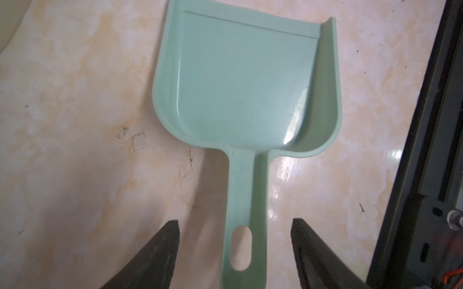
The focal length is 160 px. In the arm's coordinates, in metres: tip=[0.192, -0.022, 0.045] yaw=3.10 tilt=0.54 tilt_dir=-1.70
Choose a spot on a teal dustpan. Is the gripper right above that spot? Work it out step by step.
Teal dustpan: at (246, 91)
Going straight down, the gripper lands at: (232, 230)
Error right in the picture ~ 0.016 m
Error up in the picture ~ 0.094 m
Picture right, in the arm's axes = (cos(yaw), sin(yaw)) = (cos(3.10), sin(3.10)) = (-0.999, 0.042)
Picture up, in the arm's axes = (-sin(yaw), cos(yaw)) = (-0.042, -0.999)
Move = error right * picture right + error up * picture up = 0.016 * (-0.999, 0.042) + 0.094 * (-0.042, -0.999) = (-0.020, -0.093) m
New position = tip + move = (0.192, -0.022) + (-0.020, -0.093) = (0.172, -0.115) m
Length of the move = sqrt((-0.020)**2 + (-0.093)**2) = 0.095 m
Lined up (within 0.02 m)? 0.095 >= 0.02, so no
